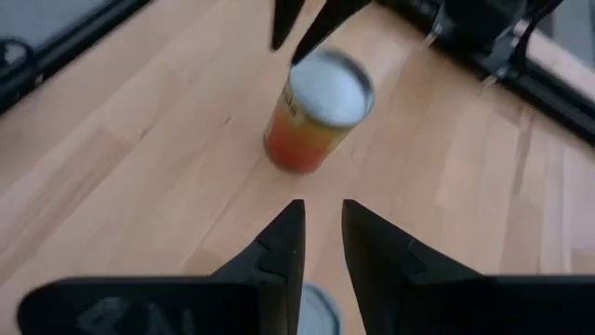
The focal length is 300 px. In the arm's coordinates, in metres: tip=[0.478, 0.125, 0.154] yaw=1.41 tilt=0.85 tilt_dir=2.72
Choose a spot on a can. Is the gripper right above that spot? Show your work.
Can: pixel (325, 102)
Where the gripper would land: (255, 271)
Offset right in the picture ≈ 0.027 m
Offset up in the picture ≈ 0.103 m
Picture right, in the arm's axes = (cos(yaw), sin(yaw)) = (cos(1.41), sin(1.41)) = (0.160, 0.987)
Picture up, in the arm's axes = (-sin(yaw), cos(yaw)) = (-0.987, 0.160)
Move = offset right × picture right + offset up × picture up = 0.027 × (0.160, 0.987) + 0.103 × (-0.987, 0.160) = (-0.097, 0.043) m
Target = tip + move = (0.478, 0.125) + (-0.097, 0.043) = (0.381, 0.168) m
Distance to move = √((-0.097)² + 0.043²) = 0.106 m
Lined up (within 0.02 m)? 0.106 ≥ 0.02, so no
